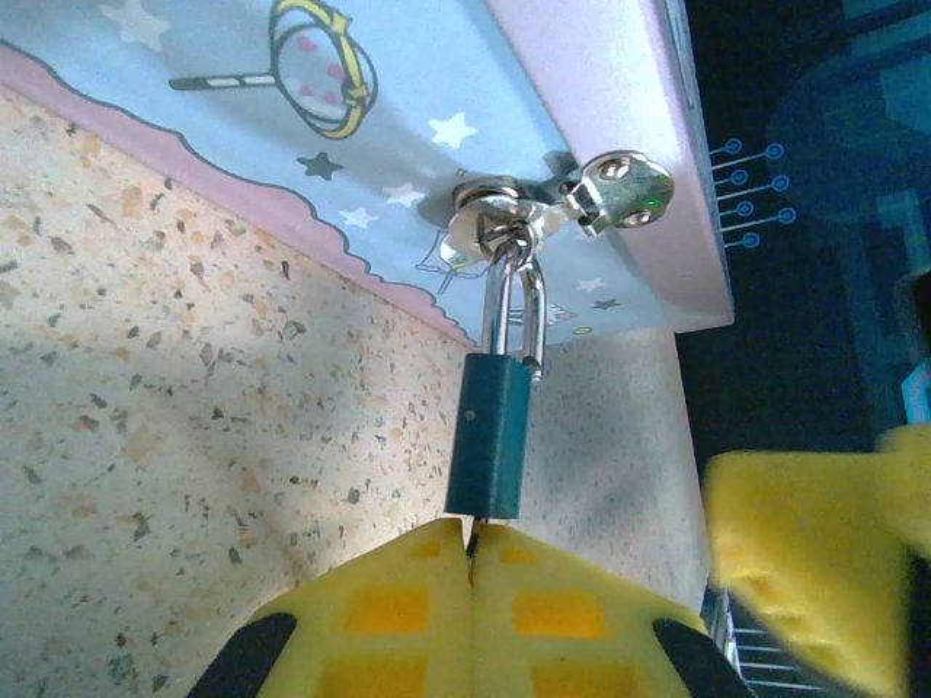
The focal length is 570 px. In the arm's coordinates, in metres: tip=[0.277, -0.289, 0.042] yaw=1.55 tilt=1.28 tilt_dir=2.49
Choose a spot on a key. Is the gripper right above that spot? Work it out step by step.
Key: at (470, 546)
Going straight down, the gripper lands at: (321, 559)
Offset right in the image ≈ -0.010 m (as if seen from straight overhead; perspective puts the point's pixel right of the landing spot)
Offset up in the image ≈ 0.001 m
Image right, in the arm's axes = (cos(yaw), sin(yaw)) = (cos(1.55), sin(1.55)) = (0.021, 1.000)
Image up, in the arm's axes = (-sin(yaw), cos(yaw)) = (-1.000, 0.021)
Move = offset right · image right + offset up · image up = -0.010 · (0.021, 1.000) + 0.001 · (-1.000, 0.021) = (-0.001, -0.010) m
Target = tip + move = (0.277, -0.289) + (-0.001, -0.010) = (0.276, -0.299) m
Distance to move = √((-0.001)² + (-0.010)²) = 0.010 m
Lined up (within 0.02 m)? 0.010 < 0.02, so yes
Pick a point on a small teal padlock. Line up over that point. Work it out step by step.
Small teal padlock: at (490, 436)
Going straight down, the gripper lands at: (321, 559)
Offset right in the image ≈ -0.012 m (as if seen from straight overhead; perspective puts the point's pixel right of the landing spot)
Offset up in the image ≈ 0.017 m
Image right, in the arm's axes = (cos(yaw), sin(yaw)) = (cos(1.55), sin(1.55)) = (0.021, 1.000)
Image up, in the arm's axes = (-sin(yaw), cos(yaw)) = (-1.000, 0.021)
Move = offset right · image right + offset up · image up = -0.012 · (0.021, 1.000) + 0.017 · (-1.000, 0.021) = (-0.017, -0.012) m
Target = tip + move = (0.277, -0.289) + (-0.017, -0.012) = (0.260, -0.301) m
Distance to move = √((-0.017)² + (-0.012)²) = 0.021 m
Lined up already (within 0.02 m)? 0.021 ≥ 0.02, so no
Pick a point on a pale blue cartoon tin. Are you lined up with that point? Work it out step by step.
Pale blue cartoon tin: at (291, 117)
Going straight down, the gripper lands at: (321, 559)
Offset right in the image ≈ -0.049 m
Offset up in the image ≈ 0.052 m
Image right, in the arm's axes = (cos(yaw), sin(yaw)) = (cos(1.55), sin(1.55)) = (0.021, 1.000)
Image up, in the arm's axes = (-sin(yaw), cos(yaw)) = (-1.000, 0.021)
Move = offset right · image right + offset up · image up = -0.049 · (0.021, 1.000) + 0.052 · (-1.000, 0.021) = (-0.053, -0.048) m
Target = tip + move = (0.277, -0.289) + (-0.053, -0.048) = (0.224, -0.337) m
Distance to move = √((-0.053)² + (-0.048)²) = 0.072 m
Lined up (within 0.02 m)? 0.072 ≥ 0.02, so no
